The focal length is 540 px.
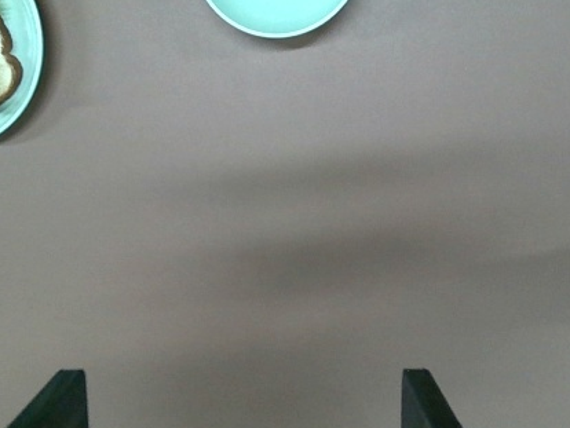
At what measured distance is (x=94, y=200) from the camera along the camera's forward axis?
1.658ft

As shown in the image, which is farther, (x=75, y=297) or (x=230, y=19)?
(x=75, y=297)

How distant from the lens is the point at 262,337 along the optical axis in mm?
532

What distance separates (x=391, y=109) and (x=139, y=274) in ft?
0.936

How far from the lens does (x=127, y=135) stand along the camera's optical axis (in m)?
0.487

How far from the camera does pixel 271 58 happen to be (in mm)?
462

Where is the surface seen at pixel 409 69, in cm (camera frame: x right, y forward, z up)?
(10.8, 45.8, 12.6)

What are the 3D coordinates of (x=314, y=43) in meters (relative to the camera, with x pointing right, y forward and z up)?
(0.026, 0.457, 0.149)

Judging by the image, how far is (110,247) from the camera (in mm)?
517

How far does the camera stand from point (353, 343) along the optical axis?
1.733 ft

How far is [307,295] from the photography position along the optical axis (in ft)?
1.699

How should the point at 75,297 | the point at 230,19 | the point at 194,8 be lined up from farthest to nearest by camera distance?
the point at 75,297, the point at 194,8, the point at 230,19

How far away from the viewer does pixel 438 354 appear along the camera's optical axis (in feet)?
1.725

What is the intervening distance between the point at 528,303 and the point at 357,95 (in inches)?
9.98

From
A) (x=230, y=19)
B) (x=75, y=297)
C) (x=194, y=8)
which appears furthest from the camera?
(x=75, y=297)

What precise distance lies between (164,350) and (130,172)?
182 millimetres

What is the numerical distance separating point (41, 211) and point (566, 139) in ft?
1.603

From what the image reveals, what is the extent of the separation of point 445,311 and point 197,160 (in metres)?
0.274

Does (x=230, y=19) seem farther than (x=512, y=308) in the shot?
No

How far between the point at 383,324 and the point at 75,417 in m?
0.407

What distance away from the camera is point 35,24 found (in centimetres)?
45.4

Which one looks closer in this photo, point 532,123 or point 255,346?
point 532,123

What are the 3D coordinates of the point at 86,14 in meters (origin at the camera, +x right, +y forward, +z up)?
(-0.177, 0.461, 0.178)
